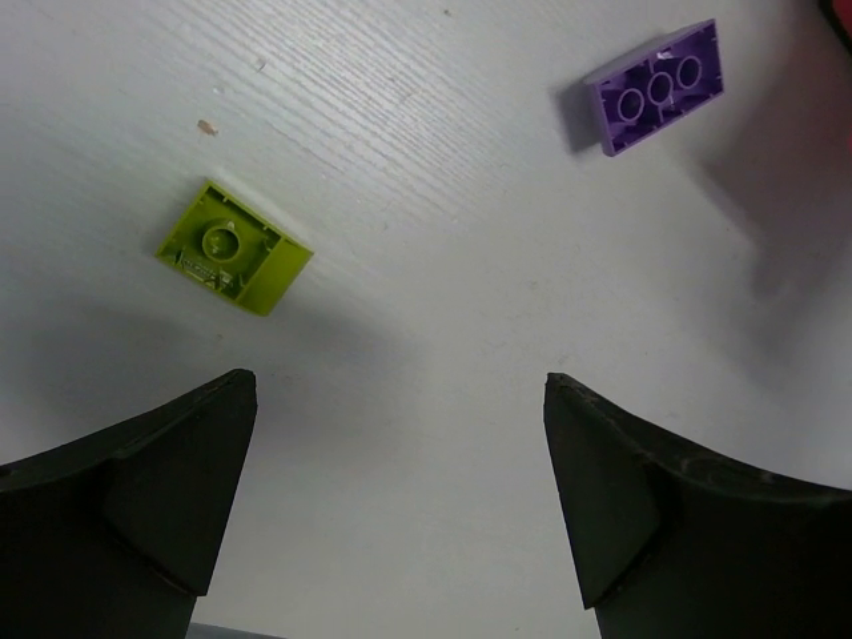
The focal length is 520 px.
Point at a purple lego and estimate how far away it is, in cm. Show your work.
Location: (646, 89)
Opposite edges: (639, 50), (677, 118)
Size in pixels = sqrt((677 - 639)**2 + (118 - 50)**2) = 78 px
Actual size ~ 3.5 cm
Distance = focal length * actual size / size in pixels = 520 * 3.5 / 78 = 23.3 cm
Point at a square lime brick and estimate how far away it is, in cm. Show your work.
Location: (220, 245)
Opposite edges: (181, 217), (285, 291)
Size in pixels = sqrt((285 - 181)**2 + (291 - 217)**2) = 128 px
Actual size ~ 4.5 cm
Distance = focal length * actual size / size in pixels = 520 * 4.5 / 128 = 18.3 cm
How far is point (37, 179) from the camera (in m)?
0.173
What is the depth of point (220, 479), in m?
0.124
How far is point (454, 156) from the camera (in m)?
0.221
